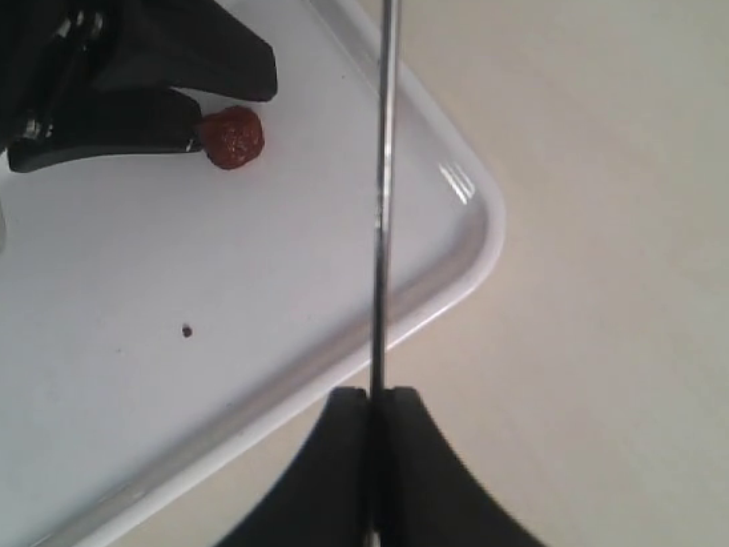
range delta the point at <131, 362> minus the point at <655, 522> = 7.0 cm
the point at <596, 493> depth (from camera) = 20.4 cm
the point at <335, 467>-the point at <713, 144> closer to camera = the point at <335, 467>
extra camera distance the point at <562, 133> compared to the point at <705, 410> = 3.5 cm
the point at <562, 133> to the point at <655, 522> straight line = 13.0 cm
